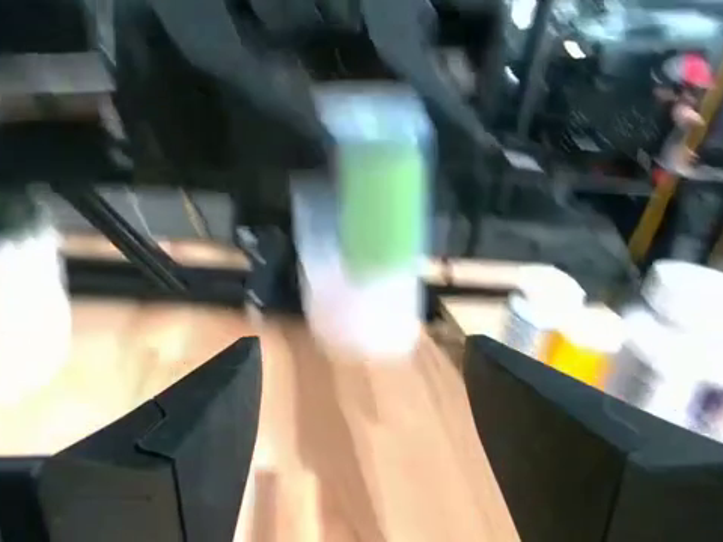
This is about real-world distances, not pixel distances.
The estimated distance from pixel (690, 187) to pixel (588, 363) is 2504 mm.
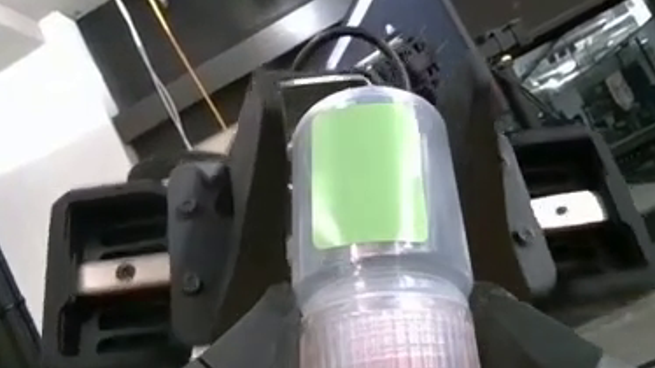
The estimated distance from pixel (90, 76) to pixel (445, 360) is 3691 mm.
